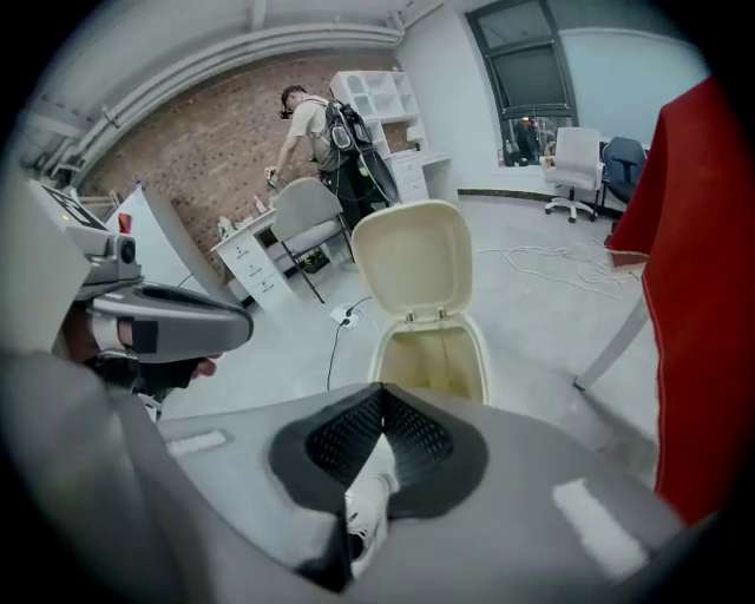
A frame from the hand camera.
> Before I do anything, I need to know how wide the hinged cream lid is. Measure in cm.
18.3 cm.
